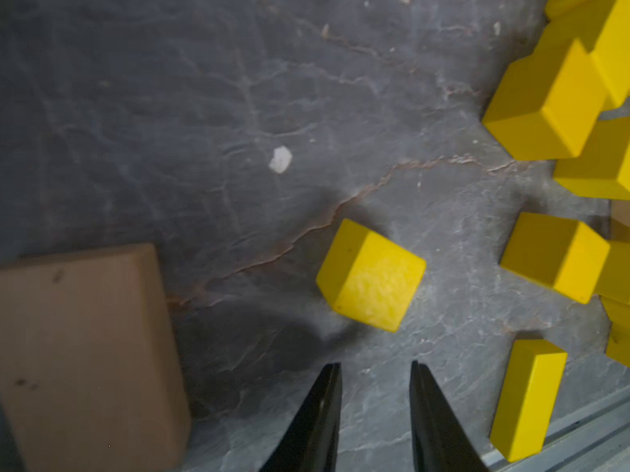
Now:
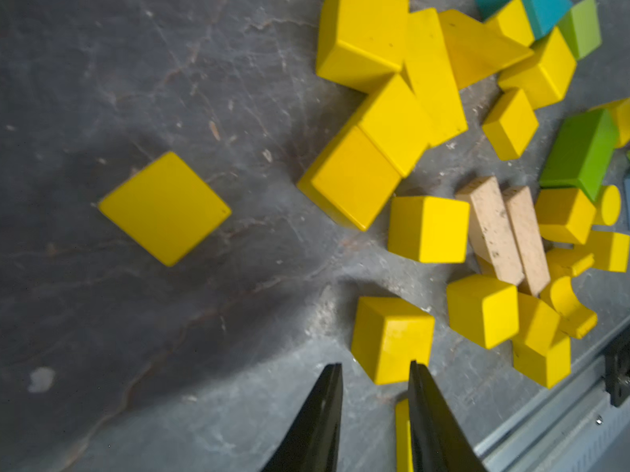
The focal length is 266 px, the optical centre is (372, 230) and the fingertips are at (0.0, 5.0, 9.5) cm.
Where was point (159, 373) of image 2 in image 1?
[361, 203]
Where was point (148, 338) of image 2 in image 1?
[365, 163]
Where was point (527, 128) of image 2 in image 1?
out of view
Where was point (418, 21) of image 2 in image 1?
out of view
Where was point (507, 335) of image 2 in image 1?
out of view
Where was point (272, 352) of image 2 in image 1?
[445, 231]
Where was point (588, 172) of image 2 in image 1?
out of view
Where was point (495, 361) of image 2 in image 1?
[593, 339]
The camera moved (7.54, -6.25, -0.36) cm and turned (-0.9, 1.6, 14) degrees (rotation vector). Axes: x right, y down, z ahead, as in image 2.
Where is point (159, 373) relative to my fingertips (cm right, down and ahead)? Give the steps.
Match in image 1: (361, 203)
Lens distortion: small
Corrected for the turn = (361, 203) rotated by (0.9, -1.6, -14) degrees = (347, 203)
Parallax in x = 347 − 159 = 188 px
Pixels from centre = 347 − 372 = -25 px
Depth = (focal length × move right − pixels from centre × move ahead) ÷ parallax = (266 × 7.54 − (-25) × (-0.36)) ÷ 188 = (2005.64 − 9) ÷ 188 = 1996.64 ÷ 188 = 10.6 cm
Right of the camera ≈ -8.5 cm
Down from the camera ≈ 5.4 cm
Offset = (right, down, depth) − fingertips = (-8.5, 5.4, 10.6) − (0.0, 5.0, 9.5) = (-8.5, 0.4, 1.1) cm
If I closed now, would that point be between the fingertips? no
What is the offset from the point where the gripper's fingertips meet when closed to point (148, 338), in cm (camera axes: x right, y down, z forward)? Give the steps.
Match in image 1: (365, 163)
Lens distortion: small
Corrected for the turn = (365, 163) rotated by (0.9, -1.6, -14) degrees = (341, 163)
Parallax in x = 341 − 148 = 193 px
Pixels from centre = 341 − 372 = -31 px
Depth = (focal length × move right − pixels from centre × move ahead) ÷ parallax = (266 × 7.54 − (-31) × (-0.36)) ÷ 193 = (2005.64 − 11.16) ÷ 193 = 1994.48 ÷ 193 = 10.3 cm
Right of the camera ≈ -8.7 cm
Down from the camera ≈ 4.0 cm
Offset = (right, down, depth) − fingertips = (-8.7, 4.0, 10.3) − (0.0, 5.0, 9.5) = (-8.7, -1.0, 0.8) cm
If I closed now, would that point be between the fingertips? no
